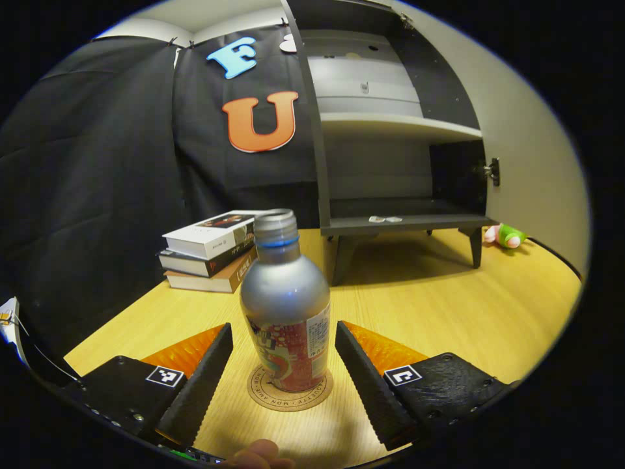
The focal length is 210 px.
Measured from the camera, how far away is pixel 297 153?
68.6 centimetres

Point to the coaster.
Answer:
(290, 398)

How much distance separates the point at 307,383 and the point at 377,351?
10.0 centimetres

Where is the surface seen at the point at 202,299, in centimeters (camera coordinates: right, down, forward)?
(-19.6, 13.6, 32.2)

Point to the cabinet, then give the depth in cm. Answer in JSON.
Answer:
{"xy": [395, 162], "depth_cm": 50.4}

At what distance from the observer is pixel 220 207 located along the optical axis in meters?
0.774

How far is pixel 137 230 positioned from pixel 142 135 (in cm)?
41.5

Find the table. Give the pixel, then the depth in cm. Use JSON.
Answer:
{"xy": [459, 306], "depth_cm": 26.9}

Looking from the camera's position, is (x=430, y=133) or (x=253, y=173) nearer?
(x=430, y=133)

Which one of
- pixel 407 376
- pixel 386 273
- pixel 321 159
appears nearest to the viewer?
pixel 407 376

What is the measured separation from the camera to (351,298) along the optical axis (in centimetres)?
33.7

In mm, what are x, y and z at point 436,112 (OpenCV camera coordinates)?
(351, -372, 396)

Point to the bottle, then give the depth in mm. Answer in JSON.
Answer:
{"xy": [284, 306], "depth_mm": 111}

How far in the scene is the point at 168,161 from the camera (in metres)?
0.641

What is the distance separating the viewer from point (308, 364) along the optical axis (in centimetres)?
13.3

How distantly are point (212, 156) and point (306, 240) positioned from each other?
537 mm

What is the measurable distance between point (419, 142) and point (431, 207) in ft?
0.707

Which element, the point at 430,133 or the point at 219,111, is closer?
the point at 430,133

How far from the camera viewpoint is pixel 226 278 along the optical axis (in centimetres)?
35.0

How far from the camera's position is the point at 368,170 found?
0.515 meters

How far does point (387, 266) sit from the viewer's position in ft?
1.429
